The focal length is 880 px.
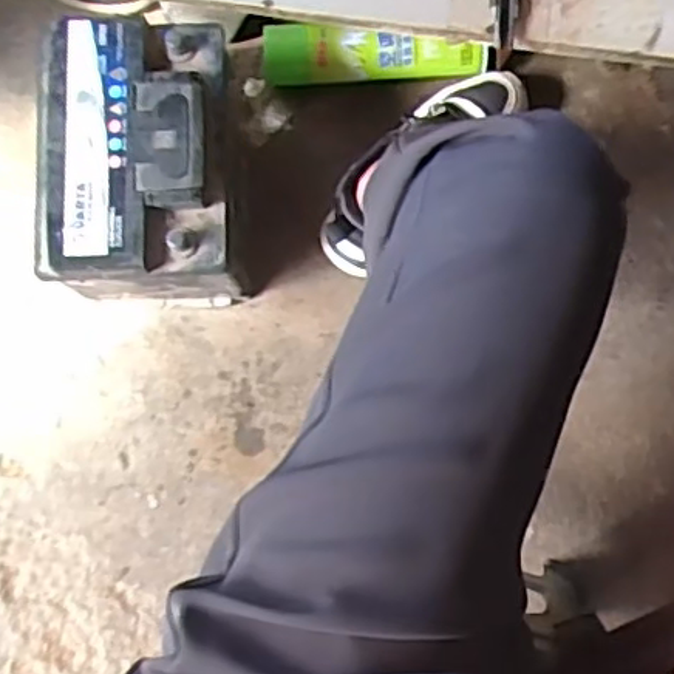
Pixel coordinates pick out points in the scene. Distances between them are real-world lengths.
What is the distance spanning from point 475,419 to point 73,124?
50.2 centimetres

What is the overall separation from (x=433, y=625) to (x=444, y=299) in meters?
0.164

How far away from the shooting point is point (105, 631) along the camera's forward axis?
0.925 meters

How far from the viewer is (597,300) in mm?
474

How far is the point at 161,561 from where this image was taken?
943 millimetres

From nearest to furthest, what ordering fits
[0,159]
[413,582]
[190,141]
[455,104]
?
1. [413,582]
2. [190,141]
3. [455,104]
4. [0,159]

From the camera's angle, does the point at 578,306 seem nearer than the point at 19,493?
Yes

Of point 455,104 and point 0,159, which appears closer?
point 455,104

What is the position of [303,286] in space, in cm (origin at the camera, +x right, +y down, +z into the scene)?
(-3.6, -5.4, 94.8)

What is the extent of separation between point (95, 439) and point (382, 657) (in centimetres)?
58.4

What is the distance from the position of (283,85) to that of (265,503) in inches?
22.93

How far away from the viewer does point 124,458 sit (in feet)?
3.070

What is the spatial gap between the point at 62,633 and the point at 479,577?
63.2cm

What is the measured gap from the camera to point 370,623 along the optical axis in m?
0.428

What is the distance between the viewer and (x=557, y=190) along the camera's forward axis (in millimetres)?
454

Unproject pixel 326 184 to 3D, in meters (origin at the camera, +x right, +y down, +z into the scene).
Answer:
(-0.011, -0.168, 0.965)

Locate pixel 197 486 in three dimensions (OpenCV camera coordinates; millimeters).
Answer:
(-146, 155, 922)

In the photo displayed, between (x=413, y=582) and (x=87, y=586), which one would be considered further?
(x=87, y=586)

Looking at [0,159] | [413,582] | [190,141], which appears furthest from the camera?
[0,159]

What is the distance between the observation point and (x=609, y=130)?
987 mm

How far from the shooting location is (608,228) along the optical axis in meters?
0.473

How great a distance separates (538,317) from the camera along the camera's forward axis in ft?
1.461

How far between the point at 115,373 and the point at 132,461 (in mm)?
95
